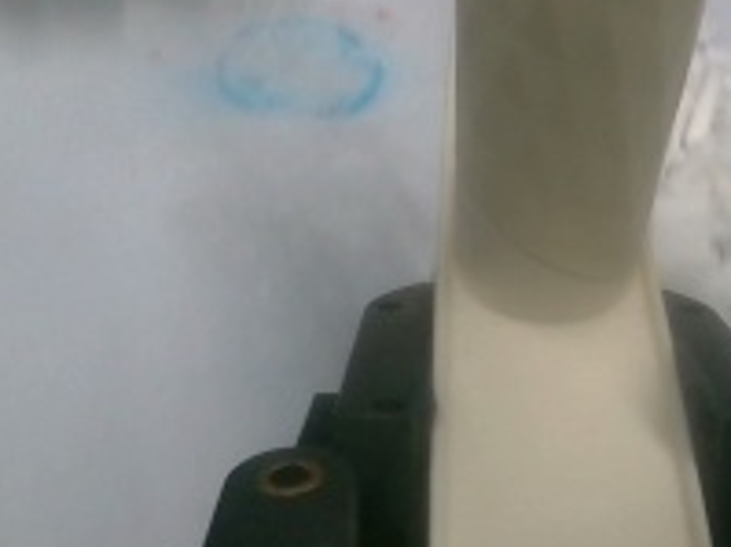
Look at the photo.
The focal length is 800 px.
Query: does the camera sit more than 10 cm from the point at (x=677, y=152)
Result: Yes.
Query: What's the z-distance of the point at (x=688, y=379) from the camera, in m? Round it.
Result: 0.08 m.
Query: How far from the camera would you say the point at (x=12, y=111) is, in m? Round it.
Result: 0.23 m.
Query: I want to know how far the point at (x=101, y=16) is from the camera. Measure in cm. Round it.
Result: 26 cm.
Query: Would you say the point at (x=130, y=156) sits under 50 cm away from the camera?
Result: Yes.
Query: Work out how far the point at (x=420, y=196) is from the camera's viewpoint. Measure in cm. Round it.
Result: 22 cm.
